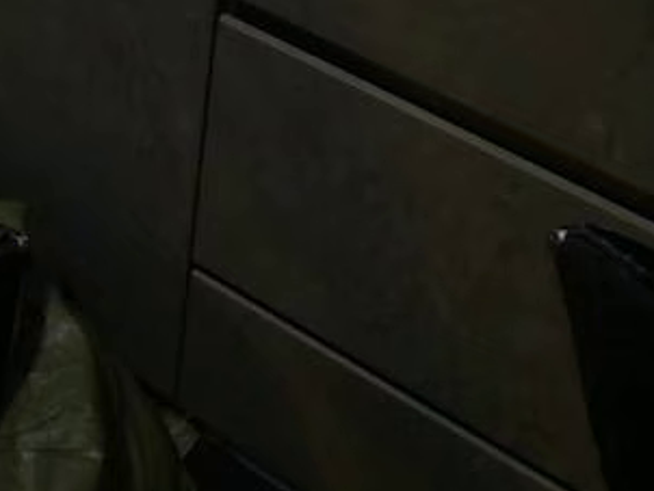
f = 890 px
**So how far away from us is the spot at pixel column 453, row 310 in this picture, in mm? Roughly is fine. Tell me briefly.**
Approximately 518 mm.

**What's the depth of the spot at pixel column 390, row 191 in this frame, in mm? Roughly is fine. Answer in a sentence.**
It's about 474 mm away.

**Is the spot at pixel column 172, row 288 further back in the scene than the spot at pixel column 312, row 217? True or false?**
True

**Tell which is farther away: the spot at pixel column 328, row 187 or the spot at pixel column 111, row 191. Tell me briefly.**
Farther: the spot at pixel column 111, row 191

**The spot at pixel column 131, row 234 is how far from the camera, in mm? Roughly is fine. Tell me briefly.**
Estimated at 630 mm.

**What is the direct line distance between the spot at pixel column 328, row 187 and the spot at pixel column 111, row 191, in mm? Roughly is fine. Tell me briefly.**
Approximately 183 mm.

